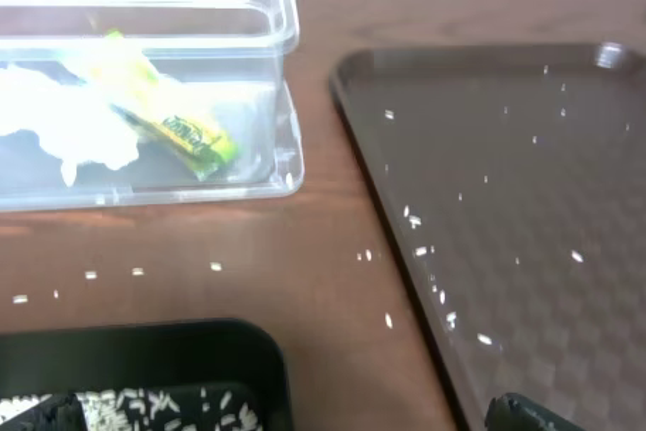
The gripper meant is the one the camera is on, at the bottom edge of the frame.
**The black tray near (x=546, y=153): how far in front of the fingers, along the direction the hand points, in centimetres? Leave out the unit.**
26

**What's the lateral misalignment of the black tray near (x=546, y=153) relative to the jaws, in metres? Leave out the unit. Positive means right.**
+0.19

